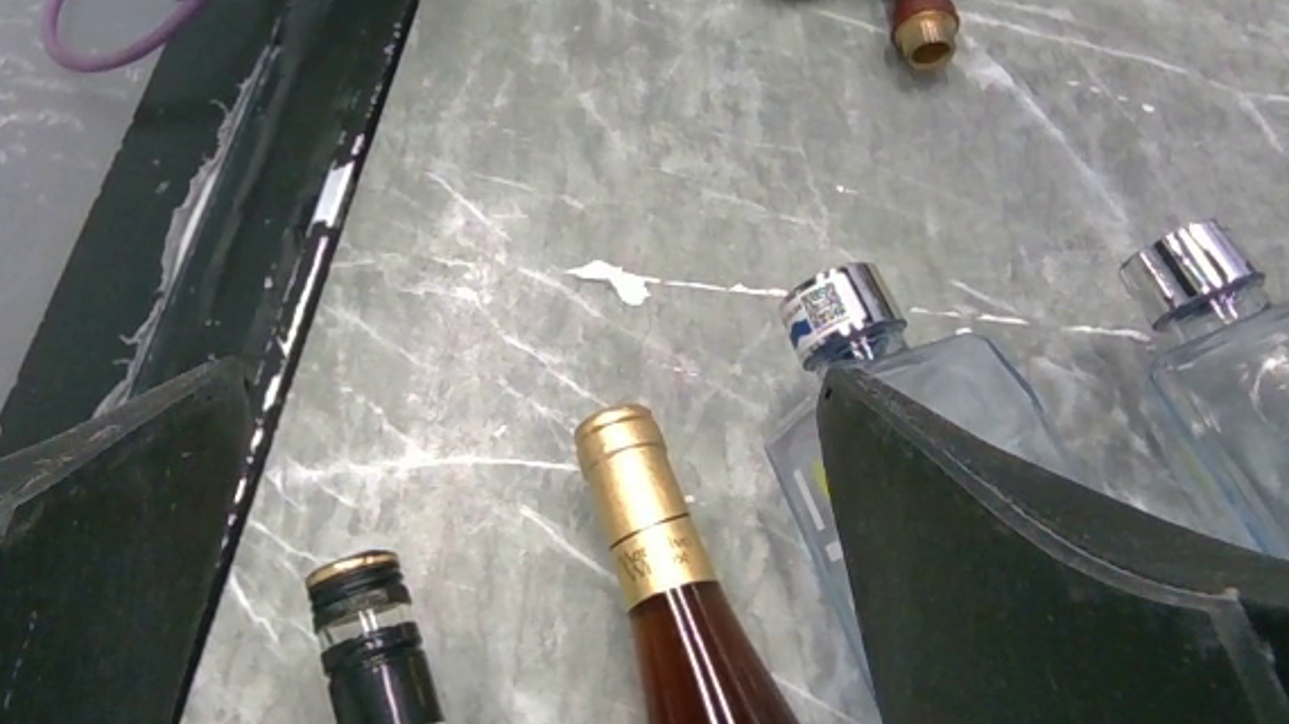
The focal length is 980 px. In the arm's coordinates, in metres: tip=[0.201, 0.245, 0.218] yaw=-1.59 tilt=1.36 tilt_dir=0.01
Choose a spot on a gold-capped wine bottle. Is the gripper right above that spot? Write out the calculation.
Gold-capped wine bottle: pixel (672, 616)
Going straight down, the gripper lands at: (626, 587)
Gap right in the image ≈ 0.014 m
Gap up in the image ≈ -0.010 m
Image right, in the arm's axes = (cos(yaw), sin(yaw)) = (cos(-1.59), sin(-1.59)) = (-0.019, -1.000)
Image up, in the arm's axes = (-sin(yaw), cos(yaw)) = (1.000, -0.019)
Move = gap right × image right + gap up × image up = 0.014 × (-0.019, -1.000) + (-0.010) × (1.000, -0.019) = (-0.010, -0.014) m
Target = tip + move = (0.201, 0.245) + (-0.010, -0.014) = (0.191, 0.231) m
Length of the move = √((-0.010)² + (-0.014)²) = 0.017 m
Lined up (within 0.02 m)? 0.017 < 0.02, so yes
